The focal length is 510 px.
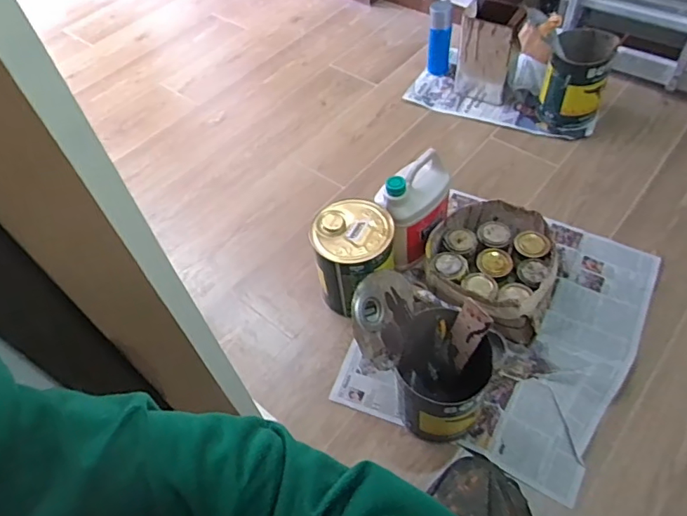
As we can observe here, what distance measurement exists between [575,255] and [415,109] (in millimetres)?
651

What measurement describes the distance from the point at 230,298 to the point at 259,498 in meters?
0.915

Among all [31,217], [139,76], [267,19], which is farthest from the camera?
[267,19]

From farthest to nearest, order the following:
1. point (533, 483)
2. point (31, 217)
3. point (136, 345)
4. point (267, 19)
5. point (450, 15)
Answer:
point (267, 19), point (450, 15), point (533, 483), point (136, 345), point (31, 217)

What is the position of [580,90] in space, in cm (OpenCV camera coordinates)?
(62.1, -43.7, 133.1)

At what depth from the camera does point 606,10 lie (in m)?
1.590

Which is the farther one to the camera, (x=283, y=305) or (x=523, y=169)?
(x=523, y=169)

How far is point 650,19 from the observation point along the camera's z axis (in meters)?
1.553

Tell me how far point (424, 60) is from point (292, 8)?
0.652 m

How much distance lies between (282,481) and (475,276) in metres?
0.845

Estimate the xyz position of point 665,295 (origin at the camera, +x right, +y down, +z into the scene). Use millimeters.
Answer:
(697, 82, 1097)

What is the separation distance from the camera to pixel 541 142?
140.8 cm

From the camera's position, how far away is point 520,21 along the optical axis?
4.256ft

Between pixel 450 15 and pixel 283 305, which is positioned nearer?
pixel 283 305

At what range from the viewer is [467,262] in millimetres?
1084

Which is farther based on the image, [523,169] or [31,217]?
[523,169]

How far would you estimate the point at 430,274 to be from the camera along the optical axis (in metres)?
1.063

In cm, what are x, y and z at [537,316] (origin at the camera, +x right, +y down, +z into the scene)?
(38.9, 11.7, 101.7)

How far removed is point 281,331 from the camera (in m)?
1.123

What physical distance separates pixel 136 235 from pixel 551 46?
1.201m

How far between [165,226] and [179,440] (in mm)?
1198

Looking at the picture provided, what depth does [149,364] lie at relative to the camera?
501 millimetres

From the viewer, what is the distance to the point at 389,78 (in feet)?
5.355
